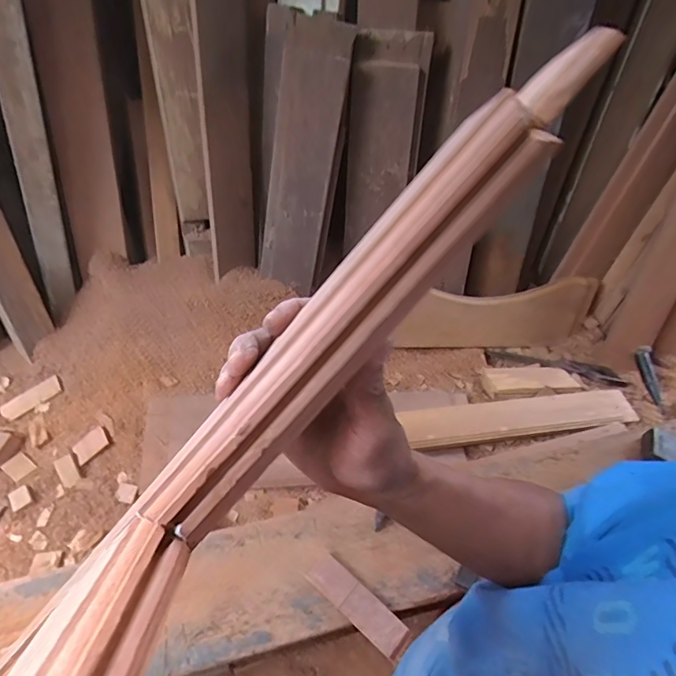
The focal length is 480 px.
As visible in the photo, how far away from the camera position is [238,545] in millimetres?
756

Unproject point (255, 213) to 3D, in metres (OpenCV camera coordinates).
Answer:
(-0.189, -0.285, 1.108)

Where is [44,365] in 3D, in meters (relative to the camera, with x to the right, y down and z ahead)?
(-0.690, 0.066, 1.133)

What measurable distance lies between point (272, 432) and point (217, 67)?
86.7 centimetres

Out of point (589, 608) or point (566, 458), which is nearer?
point (589, 608)

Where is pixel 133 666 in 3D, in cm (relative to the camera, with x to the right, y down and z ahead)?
(-7.9, 12.7, 18.6)

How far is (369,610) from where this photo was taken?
2.256 feet

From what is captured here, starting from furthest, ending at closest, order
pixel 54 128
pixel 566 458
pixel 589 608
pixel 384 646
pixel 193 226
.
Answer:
1. pixel 193 226
2. pixel 54 128
3. pixel 566 458
4. pixel 384 646
5. pixel 589 608

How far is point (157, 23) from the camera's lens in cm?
87.6

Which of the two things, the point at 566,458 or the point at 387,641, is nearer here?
the point at 387,641

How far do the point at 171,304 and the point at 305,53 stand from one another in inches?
23.79

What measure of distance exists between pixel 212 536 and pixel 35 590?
0.862 ft

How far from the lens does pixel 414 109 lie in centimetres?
92.5

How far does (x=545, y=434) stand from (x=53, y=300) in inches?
47.14

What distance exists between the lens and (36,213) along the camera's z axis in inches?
40.15

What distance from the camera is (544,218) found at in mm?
1234

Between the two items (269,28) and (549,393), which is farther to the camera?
(549,393)

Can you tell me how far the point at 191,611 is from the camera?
0.701 metres

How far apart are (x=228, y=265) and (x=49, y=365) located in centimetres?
48.2

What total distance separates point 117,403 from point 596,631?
0.985m

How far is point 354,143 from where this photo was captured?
993 mm

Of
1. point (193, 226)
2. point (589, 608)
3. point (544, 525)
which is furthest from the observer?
point (193, 226)

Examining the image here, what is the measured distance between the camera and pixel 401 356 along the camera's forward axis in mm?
1237
